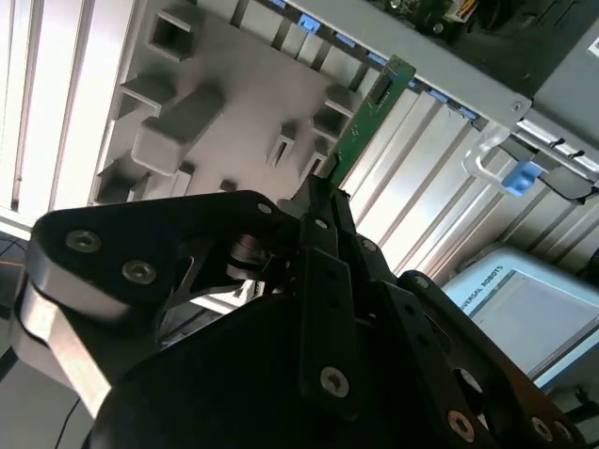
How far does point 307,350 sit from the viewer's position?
0.070m

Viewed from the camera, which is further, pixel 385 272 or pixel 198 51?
pixel 198 51

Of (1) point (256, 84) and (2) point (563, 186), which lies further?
(1) point (256, 84)

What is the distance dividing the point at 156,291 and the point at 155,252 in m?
0.011

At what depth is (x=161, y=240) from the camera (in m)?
0.085

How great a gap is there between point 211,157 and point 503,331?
40.9 cm

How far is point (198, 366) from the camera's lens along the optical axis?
6.5 centimetres

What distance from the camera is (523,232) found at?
16.60 inches

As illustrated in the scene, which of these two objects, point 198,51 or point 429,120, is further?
point 429,120

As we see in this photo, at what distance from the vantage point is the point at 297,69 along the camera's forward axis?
33.5cm

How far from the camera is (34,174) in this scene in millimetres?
402

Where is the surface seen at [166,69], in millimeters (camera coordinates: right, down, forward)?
(-122, -142, 337)

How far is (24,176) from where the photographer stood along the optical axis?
0.404 m

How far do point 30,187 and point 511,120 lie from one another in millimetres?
466

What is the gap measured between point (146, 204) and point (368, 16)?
138 millimetres

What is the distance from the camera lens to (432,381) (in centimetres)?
7.4

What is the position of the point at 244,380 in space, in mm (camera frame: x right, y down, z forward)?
(-10, 28, 66)

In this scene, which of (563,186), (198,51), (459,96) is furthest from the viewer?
(198,51)

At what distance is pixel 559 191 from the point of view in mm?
231

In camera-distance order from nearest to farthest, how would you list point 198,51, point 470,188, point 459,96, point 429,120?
point 459,96, point 198,51, point 429,120, point 470,188

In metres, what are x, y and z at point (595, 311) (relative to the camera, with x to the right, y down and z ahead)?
(0.369, 0.108, 0.462)

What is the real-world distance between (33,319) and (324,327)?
6.0 centimetres

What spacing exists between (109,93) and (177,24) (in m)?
0.115
